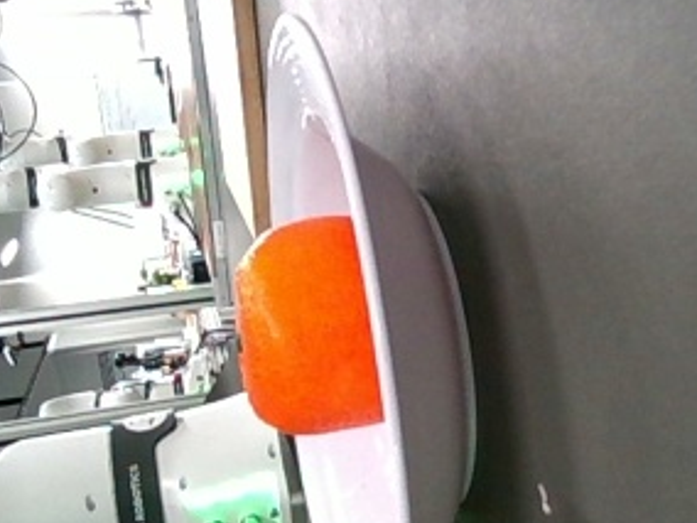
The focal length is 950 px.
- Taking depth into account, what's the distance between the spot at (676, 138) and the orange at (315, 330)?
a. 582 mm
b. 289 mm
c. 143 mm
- c. 143 mm
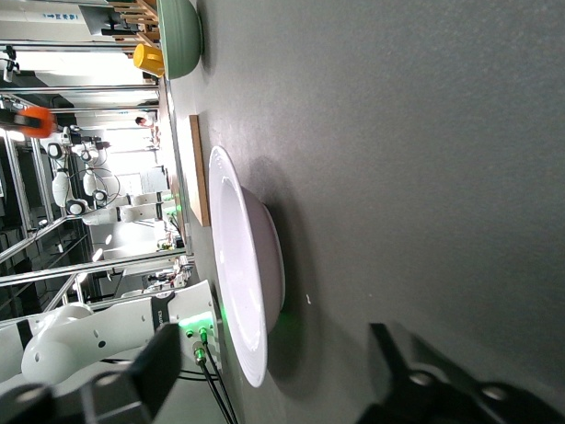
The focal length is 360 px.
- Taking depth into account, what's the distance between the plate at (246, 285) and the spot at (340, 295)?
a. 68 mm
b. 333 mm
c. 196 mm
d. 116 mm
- c. 196 mm
